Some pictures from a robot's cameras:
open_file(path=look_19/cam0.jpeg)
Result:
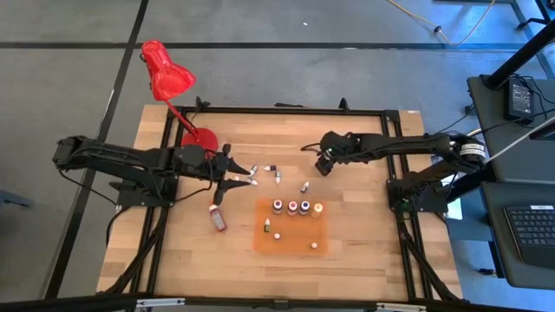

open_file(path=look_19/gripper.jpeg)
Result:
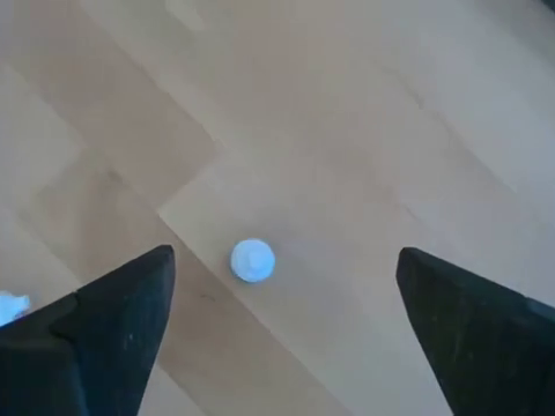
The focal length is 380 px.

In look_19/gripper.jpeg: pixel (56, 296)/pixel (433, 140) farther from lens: pixel (433, 140)
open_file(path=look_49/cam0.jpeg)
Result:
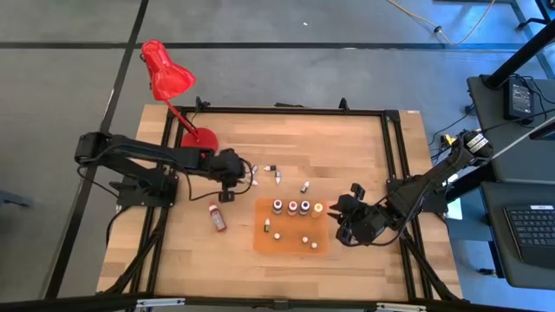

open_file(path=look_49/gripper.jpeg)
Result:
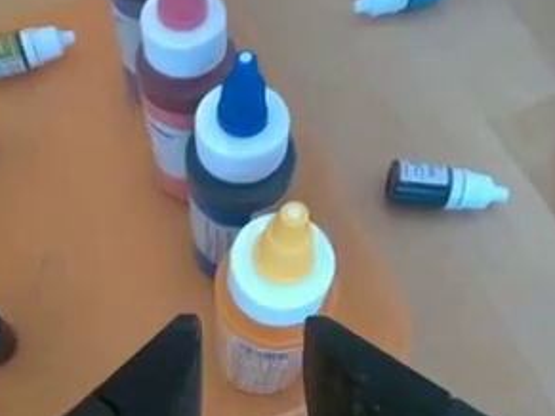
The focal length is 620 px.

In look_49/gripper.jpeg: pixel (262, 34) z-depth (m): 0.320
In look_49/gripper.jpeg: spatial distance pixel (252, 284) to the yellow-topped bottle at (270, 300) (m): 0.006
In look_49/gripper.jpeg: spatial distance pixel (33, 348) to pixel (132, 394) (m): 0.187
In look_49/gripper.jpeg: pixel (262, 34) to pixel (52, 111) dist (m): 0.111
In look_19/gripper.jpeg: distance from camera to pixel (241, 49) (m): 0.203
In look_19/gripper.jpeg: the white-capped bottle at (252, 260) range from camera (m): 0.156
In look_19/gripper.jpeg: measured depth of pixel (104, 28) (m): 0.194
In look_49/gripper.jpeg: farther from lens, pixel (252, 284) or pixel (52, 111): pixel (52, 111)
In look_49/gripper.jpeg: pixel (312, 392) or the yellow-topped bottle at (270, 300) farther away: yellow-topped bottle at (270, 300)
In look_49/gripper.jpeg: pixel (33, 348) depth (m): 0.237
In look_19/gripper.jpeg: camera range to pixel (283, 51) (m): 0.206
